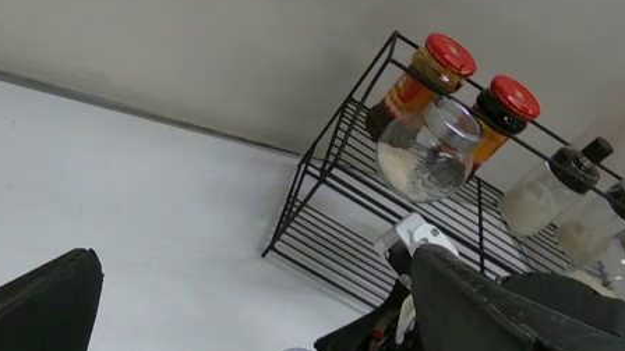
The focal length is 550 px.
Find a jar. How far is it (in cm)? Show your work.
Location: (441, 66)
Opposite edges: (374, 140), (460, 44)
Apparent span = √((460 - 374)² + (140 - 44)²) = 129 px
Real span ≈ 14.3 cm
Distance from the camera = focal length × real span / apparent span = 550 × 14.3 / 129 = 61.0 cm
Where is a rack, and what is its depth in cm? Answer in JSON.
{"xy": [325, 237], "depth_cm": 73.1}
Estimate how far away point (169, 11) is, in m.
0.641
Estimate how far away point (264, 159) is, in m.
0.776
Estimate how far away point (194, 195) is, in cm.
66.9
